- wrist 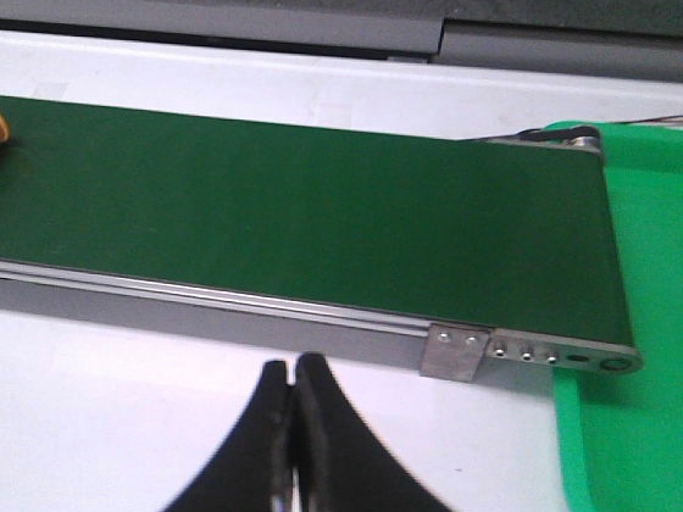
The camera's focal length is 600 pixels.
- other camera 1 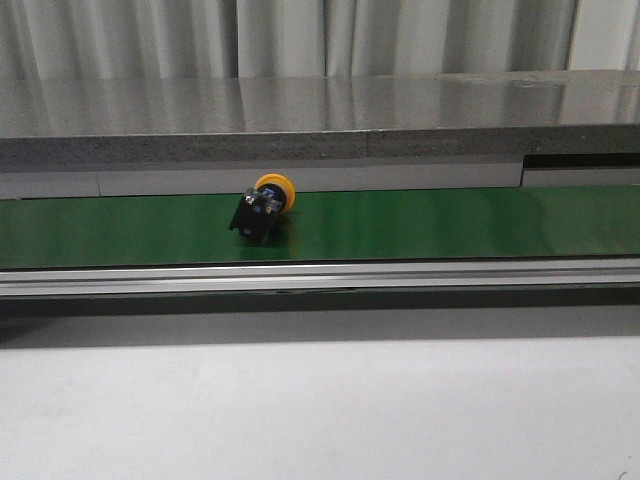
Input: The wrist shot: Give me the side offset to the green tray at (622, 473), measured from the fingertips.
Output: 18.6 centimeters right
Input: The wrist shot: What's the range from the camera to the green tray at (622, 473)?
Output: 34.2 centimeters
